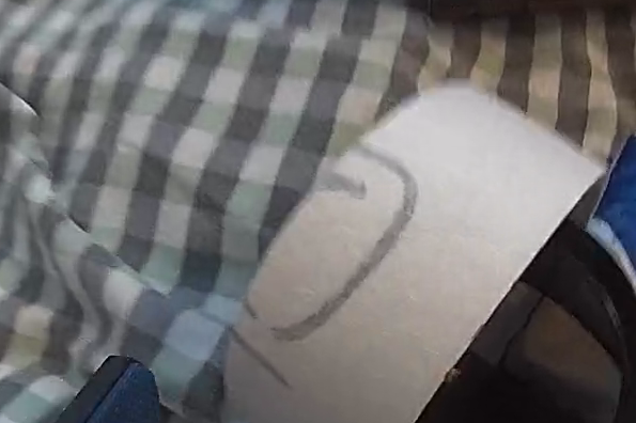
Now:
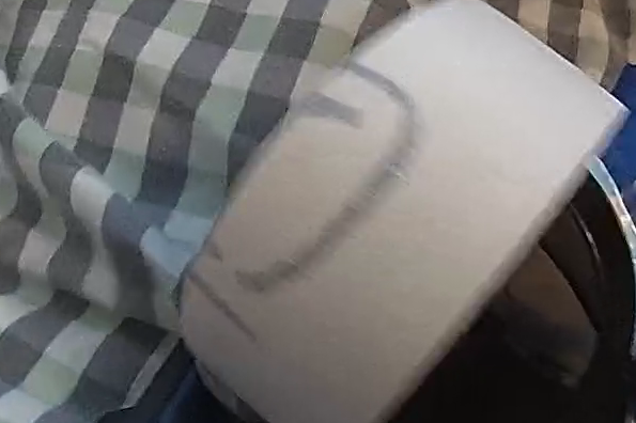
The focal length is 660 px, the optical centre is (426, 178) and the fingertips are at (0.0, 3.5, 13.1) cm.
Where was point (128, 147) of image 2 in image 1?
[168, 240]
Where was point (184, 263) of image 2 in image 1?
[219, 335]
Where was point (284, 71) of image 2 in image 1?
[305, 165]
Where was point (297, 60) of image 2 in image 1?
[317, 155]
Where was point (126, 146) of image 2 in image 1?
[165, 239]
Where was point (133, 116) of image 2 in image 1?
[170, 212]
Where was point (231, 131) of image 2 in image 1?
[259, 224]
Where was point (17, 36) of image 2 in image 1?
[63, 138]
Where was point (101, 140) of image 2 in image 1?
[142, 234]
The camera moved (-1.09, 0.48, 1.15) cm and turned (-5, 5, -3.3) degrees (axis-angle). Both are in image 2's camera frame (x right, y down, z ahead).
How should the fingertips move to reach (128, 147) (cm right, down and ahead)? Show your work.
In image 1: (168, 240)
Lens distortion: too large to triangulate
Depth ≈ 12.8 cm
Right of the camera ≈ -6.2 cm
Down from the camera ≈ -0.6 cm
From the fingertips = (right, down, depth) - fingertips = (-6.2, -0.6, 12.8) - (0.0, 3.5, 13.1) = (-6.2, -4.1, -0.3) cm
Between the fingers? no
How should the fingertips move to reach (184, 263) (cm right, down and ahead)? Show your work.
In image 1: (219, 335)
Lens distortion: noticeable, but triangulation still works here
With the camera's turn undone = (219, 335) rotated by (5, -5, 3.3) degrees = (150, 265)
Disparity in x = 150 - 184 = -34 px
Pixels from centre = 150 - 426 = -276 px
Depth = (focal length × move right - pixels from centre × move ahead) / disparity = (660 × (-1.09) - (-276) × 1.15) / (-34) = (-719.4 - (-317.4)) / (-34) = -402 / (-34) = 11.8 cm
Right of the camera ≈ -4.6 cm
Down from the camera ≈ 1.6 cm
From the fingertips = (right, down, depth) - fingertips = (-4.6, 1.6, 11.8) - (0.0, 3.5, 13.1) = (-4.6, -1.9, -1.3) cm
Between the fingers? no
